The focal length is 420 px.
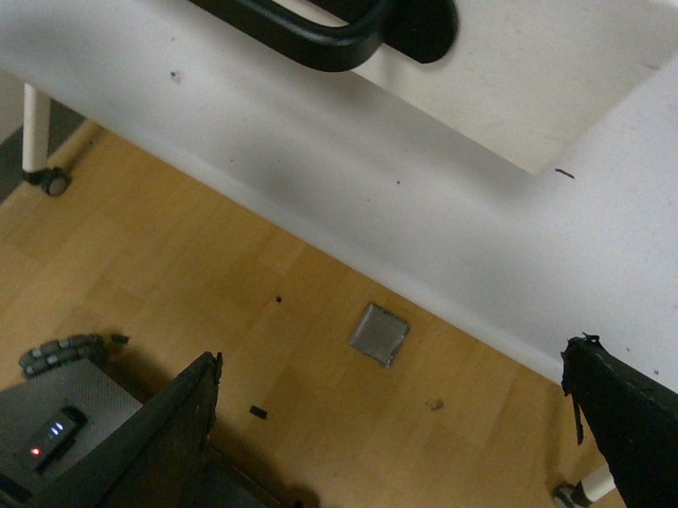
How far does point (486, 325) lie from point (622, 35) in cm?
20.5

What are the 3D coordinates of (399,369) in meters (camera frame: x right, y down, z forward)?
(0.135, 0.247, 0.939)

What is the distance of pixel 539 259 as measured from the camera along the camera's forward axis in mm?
299

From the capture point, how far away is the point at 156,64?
0.32 meters

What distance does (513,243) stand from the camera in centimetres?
30.1

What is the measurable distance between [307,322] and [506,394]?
47.2 centimetres

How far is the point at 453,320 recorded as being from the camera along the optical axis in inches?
11.28

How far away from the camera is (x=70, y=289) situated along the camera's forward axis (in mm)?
940

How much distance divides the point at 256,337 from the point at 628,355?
2.511 feet

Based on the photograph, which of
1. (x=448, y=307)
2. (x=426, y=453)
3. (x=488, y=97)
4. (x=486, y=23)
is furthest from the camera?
(x=426, y=453)

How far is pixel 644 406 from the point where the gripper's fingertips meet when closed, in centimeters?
5.3

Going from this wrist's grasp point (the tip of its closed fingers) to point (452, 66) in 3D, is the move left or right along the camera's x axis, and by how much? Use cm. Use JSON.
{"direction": "right", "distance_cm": 3.1}

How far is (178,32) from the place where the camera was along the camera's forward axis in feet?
1.08

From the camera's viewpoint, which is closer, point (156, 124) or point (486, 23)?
point (486, 23)

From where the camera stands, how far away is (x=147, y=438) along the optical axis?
0.233ft

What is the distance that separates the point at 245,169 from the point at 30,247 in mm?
909

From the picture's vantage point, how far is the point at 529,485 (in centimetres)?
90.5

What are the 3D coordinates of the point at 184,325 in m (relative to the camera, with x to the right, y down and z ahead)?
(-0.346, 0.149, 0.943)

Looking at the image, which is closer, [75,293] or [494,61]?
[494,61]

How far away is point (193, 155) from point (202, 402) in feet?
0.81

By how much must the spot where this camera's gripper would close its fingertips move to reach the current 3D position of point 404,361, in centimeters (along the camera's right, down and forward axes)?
(13.6, 20.6, 84.0)

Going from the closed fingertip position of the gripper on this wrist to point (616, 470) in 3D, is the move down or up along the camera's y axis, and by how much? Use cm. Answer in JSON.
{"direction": "down", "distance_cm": 2.0}

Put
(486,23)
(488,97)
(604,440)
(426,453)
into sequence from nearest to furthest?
(604,440), (486,23), (488,97), (426,453)

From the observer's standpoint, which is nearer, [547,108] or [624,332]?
[547,108]

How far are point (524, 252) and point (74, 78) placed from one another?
0.35 meters

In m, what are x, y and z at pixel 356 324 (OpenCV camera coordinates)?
(0.038, 0.147, 0.949)

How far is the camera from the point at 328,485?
0.90m
